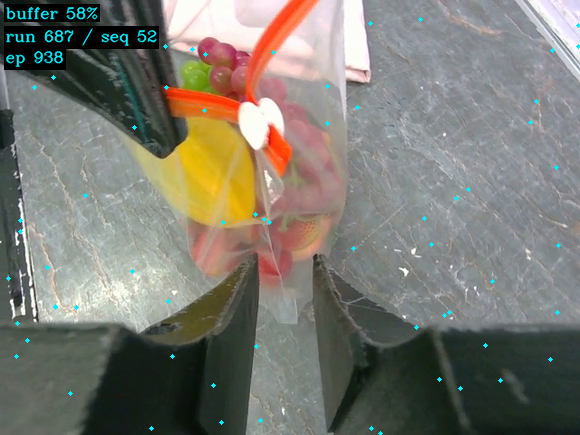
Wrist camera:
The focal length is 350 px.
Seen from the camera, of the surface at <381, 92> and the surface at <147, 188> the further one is the surface at <381, 92>.
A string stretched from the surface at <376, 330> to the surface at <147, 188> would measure 354 millimeters.
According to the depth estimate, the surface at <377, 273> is 362 millimeters from the camera.
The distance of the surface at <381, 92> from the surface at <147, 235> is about 325 millimeters.
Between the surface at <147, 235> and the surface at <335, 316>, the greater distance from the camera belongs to the surface at <147, 235>.
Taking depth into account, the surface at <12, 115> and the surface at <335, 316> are 473 millimeters apart.
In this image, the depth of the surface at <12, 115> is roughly 397 millimeters.
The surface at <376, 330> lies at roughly 73 millimeters from the camera.
